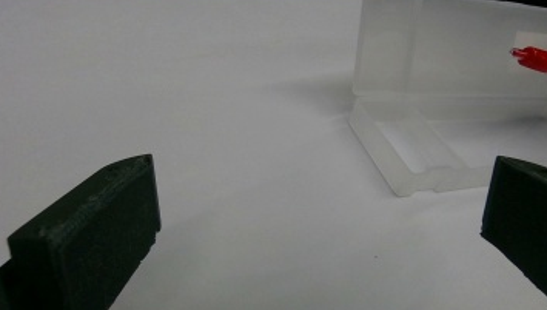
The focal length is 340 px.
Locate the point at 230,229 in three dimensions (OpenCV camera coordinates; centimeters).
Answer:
(-2.0, 3.5, 16.1)

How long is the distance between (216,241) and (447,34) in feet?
0.719

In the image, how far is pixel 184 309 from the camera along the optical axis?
0.132 meters

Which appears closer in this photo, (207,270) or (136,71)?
(207,270)

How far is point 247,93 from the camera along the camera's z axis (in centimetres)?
24.9

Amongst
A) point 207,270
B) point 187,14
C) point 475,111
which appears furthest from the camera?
point 187,14

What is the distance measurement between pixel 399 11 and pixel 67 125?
224 millimetres

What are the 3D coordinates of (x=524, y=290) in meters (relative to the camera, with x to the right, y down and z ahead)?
(0.123, 0.066, 0.158)

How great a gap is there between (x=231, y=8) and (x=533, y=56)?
290mm

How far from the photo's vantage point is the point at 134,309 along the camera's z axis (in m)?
0.130

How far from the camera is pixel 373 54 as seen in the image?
0.235 m

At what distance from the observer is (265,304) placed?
13.8cm

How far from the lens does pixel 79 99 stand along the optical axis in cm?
21.6

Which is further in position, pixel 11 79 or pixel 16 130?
pixel 11 79

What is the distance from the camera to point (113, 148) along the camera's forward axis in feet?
0.619

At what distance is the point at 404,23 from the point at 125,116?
197 mm

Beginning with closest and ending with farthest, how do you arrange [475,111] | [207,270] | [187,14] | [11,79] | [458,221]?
[207,270] → [458,221] → [11,79] → [475,111] → [187,14]

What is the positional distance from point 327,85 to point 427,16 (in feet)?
0.295

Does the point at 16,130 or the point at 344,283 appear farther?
the point at 16,130

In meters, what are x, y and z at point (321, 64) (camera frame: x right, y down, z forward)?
(0.044, -0.083, 0.302)

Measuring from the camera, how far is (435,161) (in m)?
0.223

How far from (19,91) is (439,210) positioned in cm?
26.5

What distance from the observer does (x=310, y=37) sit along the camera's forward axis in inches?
13.53
